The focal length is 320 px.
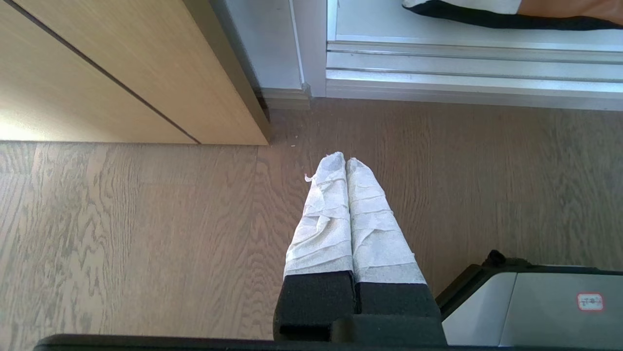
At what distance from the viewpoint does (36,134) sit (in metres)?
0.689

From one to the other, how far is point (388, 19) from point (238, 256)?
61.2cm

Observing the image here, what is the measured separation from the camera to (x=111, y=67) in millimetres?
395

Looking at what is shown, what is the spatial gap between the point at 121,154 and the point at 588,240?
3.499 ft

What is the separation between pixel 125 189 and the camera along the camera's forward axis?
2.368 feet

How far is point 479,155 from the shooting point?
0.723 meters

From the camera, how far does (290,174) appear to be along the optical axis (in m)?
0.723

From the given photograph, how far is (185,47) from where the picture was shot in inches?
13.66

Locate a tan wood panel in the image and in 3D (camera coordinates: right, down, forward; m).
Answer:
[122, 72], at (-0.245, -0.138, 0.406)

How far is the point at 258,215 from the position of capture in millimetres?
708

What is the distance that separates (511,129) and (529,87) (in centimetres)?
10.1

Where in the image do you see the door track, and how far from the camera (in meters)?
(462,72), 0.682 meters

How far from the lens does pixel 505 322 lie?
1.373 ft

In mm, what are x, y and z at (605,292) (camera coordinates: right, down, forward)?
(387, 148, 416)

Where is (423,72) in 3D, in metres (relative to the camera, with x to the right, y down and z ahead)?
(0.240, -0.234, 0.686)

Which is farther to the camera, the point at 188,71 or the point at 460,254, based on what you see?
the point at 460,254

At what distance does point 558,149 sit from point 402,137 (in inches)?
14.11

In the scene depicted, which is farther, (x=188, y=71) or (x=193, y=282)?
(x=193, y=282)

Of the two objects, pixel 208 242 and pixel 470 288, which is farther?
pixel 208 242
